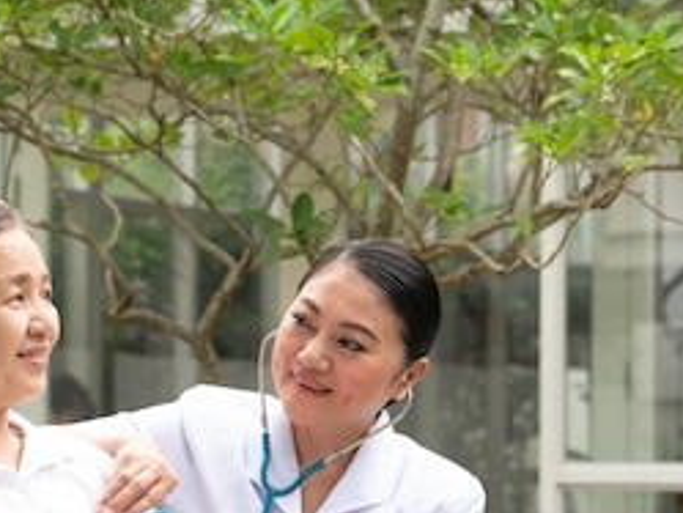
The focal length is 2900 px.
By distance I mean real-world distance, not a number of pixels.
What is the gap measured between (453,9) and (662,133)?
0.78m

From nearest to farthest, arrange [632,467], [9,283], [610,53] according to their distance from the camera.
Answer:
[9,283] < [610,53] < [632,467]

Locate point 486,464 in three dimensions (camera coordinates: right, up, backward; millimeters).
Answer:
(465, -667, -9275)

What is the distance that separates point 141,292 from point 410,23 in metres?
3.45

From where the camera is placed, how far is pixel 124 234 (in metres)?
9.56

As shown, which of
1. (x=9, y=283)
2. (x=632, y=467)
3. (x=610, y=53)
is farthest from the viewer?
(x=632, y=467)

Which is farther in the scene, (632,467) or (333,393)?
(632,467)

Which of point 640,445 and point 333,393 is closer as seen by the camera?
point 333,393

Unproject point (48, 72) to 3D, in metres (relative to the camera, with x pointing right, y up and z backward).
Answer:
(-0.65, 0.41, -6.50)

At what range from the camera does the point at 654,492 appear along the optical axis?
8346 millimetres

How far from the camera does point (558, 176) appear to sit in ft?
26.7

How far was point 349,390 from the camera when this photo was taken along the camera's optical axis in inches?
137

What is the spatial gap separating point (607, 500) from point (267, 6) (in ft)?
11.2

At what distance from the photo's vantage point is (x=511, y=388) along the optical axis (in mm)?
9242

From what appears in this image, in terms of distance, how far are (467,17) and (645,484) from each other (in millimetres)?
2306

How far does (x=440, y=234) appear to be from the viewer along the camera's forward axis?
8190 mm

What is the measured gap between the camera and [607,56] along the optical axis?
203 inches

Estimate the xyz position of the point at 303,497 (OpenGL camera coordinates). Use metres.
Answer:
(-0.05, -0.30, -3.56)

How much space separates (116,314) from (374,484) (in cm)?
255

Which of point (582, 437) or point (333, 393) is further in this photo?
point (582, 437)

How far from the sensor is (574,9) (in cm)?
578

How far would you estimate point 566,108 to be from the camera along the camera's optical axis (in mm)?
5720

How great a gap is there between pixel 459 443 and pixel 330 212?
3539 mm
